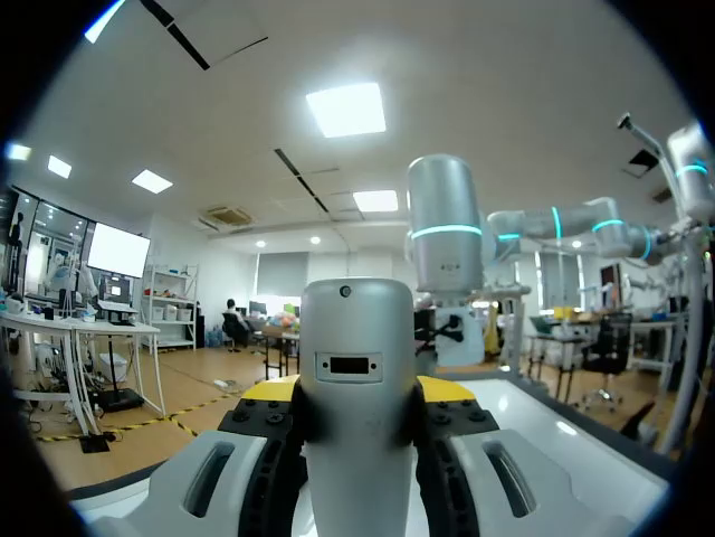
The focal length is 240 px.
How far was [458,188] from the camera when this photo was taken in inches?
10.84

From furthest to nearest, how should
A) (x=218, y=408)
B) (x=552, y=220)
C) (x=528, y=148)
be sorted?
(x=528, y=148)
(x=218, y=408)
(x=552, y=220)

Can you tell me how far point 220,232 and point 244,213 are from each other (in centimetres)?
130.6

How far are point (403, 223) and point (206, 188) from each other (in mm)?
3338

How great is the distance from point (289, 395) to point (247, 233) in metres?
5.132

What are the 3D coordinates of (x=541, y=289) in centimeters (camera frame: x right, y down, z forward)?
(377.7, 26.4, 398.9)

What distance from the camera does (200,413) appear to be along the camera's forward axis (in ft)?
4.723

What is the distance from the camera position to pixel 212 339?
437.1cm

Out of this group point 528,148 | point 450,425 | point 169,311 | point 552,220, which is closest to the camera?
point 450,425

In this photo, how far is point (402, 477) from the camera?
74 millimetres

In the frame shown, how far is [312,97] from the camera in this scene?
57.14 inches

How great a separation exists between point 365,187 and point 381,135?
3.425 ft

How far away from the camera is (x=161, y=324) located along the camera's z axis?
316.2 cm

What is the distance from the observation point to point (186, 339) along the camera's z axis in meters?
3.715

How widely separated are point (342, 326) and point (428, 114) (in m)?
2.273

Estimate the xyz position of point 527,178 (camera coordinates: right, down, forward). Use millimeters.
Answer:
(2161, -1289, 2360)

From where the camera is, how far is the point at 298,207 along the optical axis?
3692 millimetres

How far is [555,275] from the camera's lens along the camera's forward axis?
367.4 centimetres

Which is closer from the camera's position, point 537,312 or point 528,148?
point 528,148

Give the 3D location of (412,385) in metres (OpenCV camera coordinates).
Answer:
(0.020, 0.044, 0.087)

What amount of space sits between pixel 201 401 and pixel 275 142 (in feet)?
8.986

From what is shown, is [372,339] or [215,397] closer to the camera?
[372,339]
